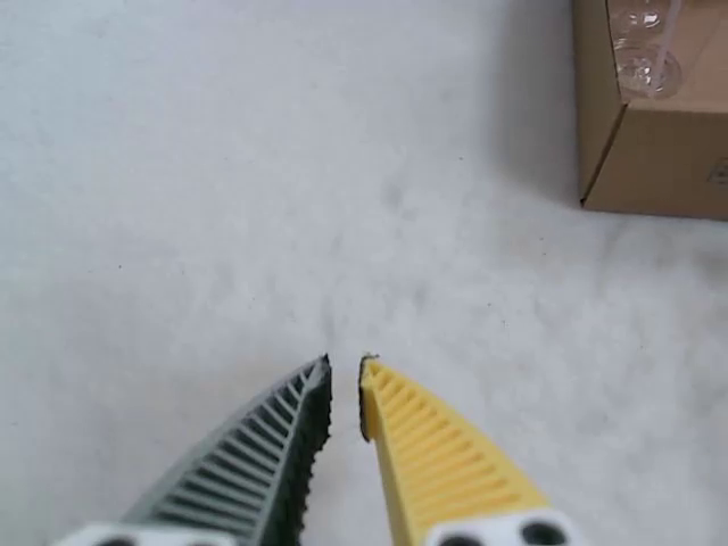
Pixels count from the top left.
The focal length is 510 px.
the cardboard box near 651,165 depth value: 0.181 m
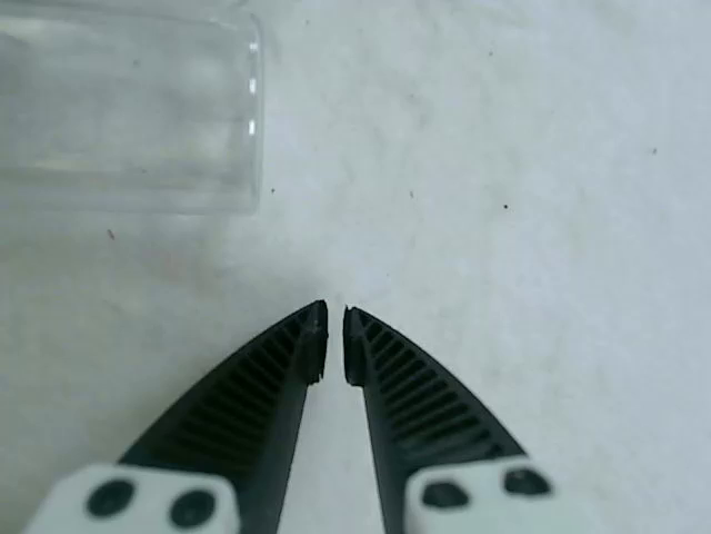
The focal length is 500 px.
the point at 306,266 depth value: 0.152 m
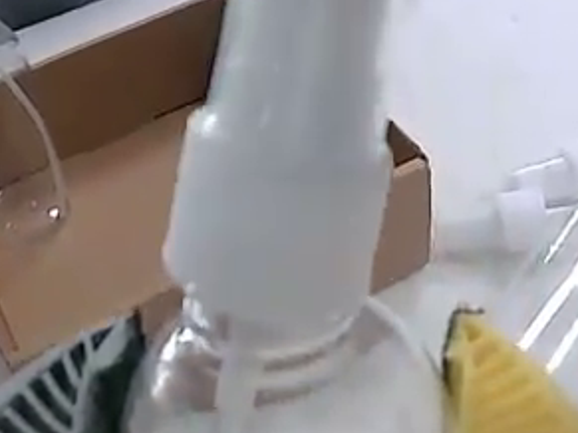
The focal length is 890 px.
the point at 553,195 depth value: 0.350 m
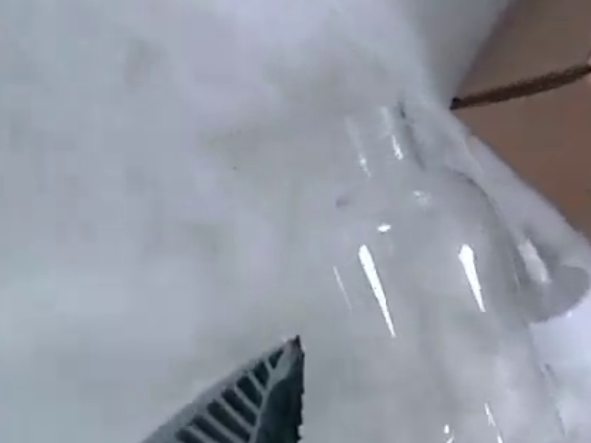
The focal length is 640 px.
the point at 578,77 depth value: 0.125 m
